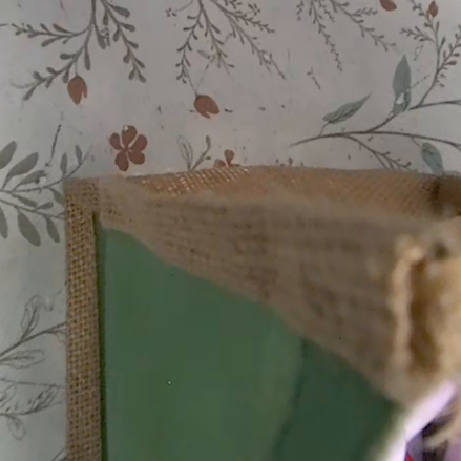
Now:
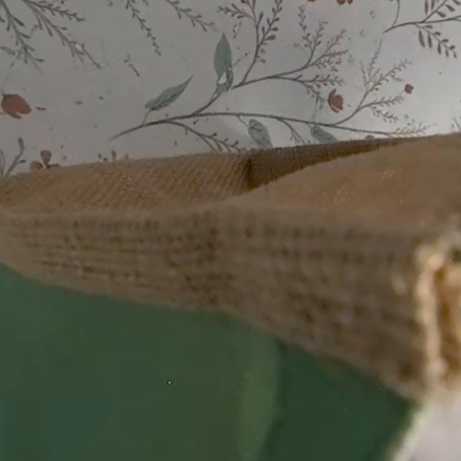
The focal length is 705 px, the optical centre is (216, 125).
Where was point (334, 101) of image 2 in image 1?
out of view
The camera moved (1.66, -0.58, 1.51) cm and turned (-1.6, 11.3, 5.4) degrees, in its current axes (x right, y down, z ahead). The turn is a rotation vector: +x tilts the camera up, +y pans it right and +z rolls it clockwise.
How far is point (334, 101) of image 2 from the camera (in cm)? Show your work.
Match in image 1: out of view, so can't triangulate
Depth ≈ 38.9 cm
